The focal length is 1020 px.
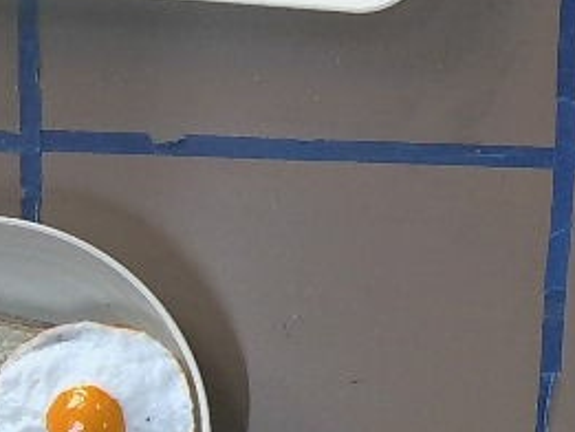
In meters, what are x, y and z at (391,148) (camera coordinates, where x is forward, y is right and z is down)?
(0.468, 0.047, -0.031)

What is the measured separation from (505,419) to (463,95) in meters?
0.154

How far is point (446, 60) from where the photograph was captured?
0.460 m

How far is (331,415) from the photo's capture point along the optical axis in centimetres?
48.3

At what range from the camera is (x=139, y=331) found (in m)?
0.465

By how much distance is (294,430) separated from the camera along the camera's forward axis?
486 millimetres

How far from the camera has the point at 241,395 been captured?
1.598ft

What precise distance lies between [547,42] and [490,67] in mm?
28

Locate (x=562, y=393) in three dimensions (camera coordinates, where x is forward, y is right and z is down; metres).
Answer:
(0.470, 0.129, 0.084)

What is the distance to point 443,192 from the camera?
18.37 inches

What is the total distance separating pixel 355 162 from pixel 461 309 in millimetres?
84

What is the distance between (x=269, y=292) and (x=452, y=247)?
0.087m

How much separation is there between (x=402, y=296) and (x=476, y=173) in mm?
67

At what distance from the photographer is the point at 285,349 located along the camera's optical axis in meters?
0.482

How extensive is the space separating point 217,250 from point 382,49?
11.9cm

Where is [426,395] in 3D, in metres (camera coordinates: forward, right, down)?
(0.477, 0.065, 0.085)

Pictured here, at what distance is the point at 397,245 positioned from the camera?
0.472 m

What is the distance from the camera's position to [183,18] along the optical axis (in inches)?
18.61
